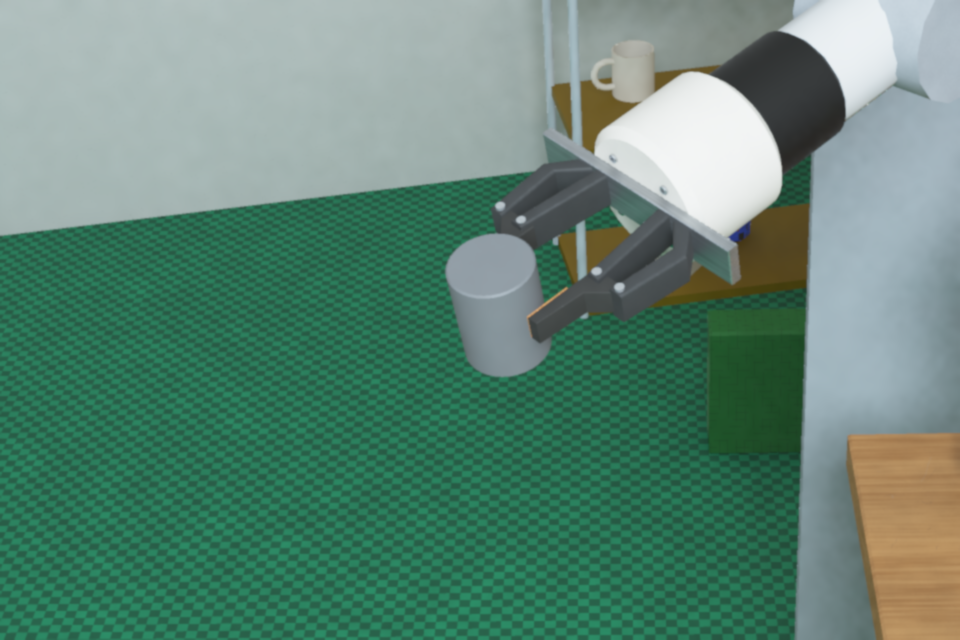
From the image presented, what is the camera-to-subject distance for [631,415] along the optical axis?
287.6 centimetres

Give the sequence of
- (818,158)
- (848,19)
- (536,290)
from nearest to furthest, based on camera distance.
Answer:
(536,290), (848,19), (818,158)

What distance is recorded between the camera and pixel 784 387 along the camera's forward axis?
2.713 metres

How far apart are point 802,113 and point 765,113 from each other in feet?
0.067

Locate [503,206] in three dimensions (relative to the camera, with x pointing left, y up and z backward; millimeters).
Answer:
(-11, 53, -923)

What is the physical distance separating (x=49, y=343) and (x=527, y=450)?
0.833m

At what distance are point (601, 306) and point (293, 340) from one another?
224.5cm

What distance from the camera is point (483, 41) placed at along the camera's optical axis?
3.387 meters

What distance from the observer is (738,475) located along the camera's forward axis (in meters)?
2.739

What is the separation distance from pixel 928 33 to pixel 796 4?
7.7cm

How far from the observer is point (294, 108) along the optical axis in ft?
11.161

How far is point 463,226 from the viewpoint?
11.085 feet

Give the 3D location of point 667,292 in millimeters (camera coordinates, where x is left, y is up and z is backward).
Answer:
(-85, 12, -889)

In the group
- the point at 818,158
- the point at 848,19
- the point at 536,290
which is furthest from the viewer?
the point at 818,158

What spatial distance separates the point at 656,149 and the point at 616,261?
0.181 feet

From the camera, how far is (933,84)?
963 millimetres

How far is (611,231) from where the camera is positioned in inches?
129.99

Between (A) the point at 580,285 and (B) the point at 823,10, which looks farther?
(B) the point at 823,10

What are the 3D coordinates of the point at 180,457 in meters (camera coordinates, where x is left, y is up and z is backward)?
(0.434, -0.199, -2.853)

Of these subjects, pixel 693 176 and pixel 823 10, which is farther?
pixel 823 10

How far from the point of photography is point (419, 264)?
10.758 ft

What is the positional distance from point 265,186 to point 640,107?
2.596 metres
